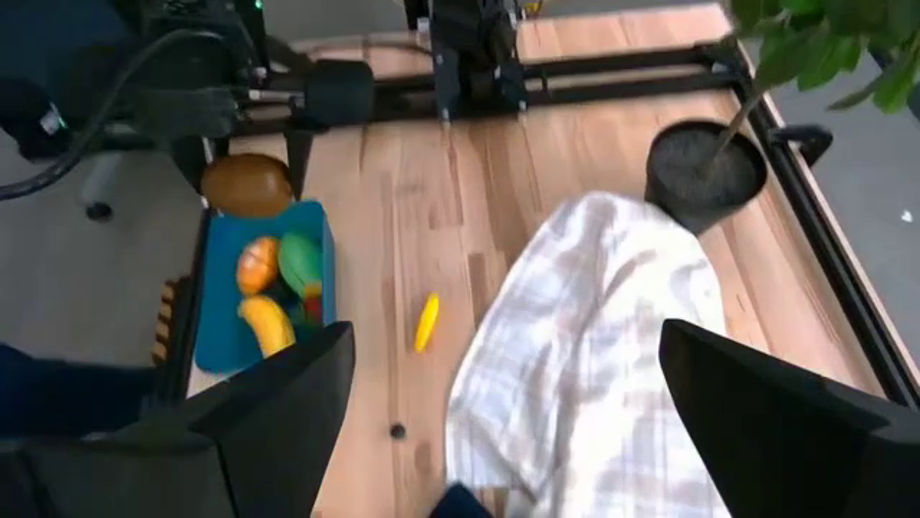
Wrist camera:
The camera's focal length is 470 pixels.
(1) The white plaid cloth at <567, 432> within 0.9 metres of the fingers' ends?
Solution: Yes
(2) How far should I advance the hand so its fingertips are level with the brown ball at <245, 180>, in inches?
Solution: 9.7 inches
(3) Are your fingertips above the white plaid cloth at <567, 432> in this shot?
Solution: Yes
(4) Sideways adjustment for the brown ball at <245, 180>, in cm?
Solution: Left: 17.7 centimetres
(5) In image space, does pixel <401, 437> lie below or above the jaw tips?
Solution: Below
